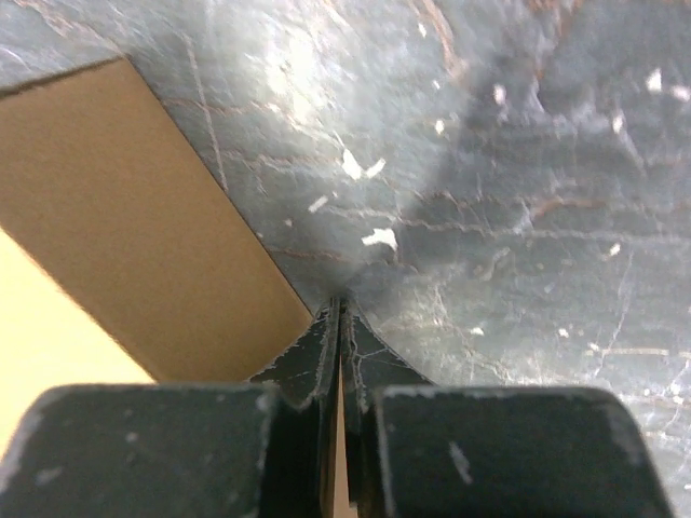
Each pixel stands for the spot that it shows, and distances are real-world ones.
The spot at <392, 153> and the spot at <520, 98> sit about 1.3 inches from each other.
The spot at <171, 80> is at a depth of 4.7 inches.
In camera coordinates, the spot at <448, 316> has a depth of 5.6 inches.
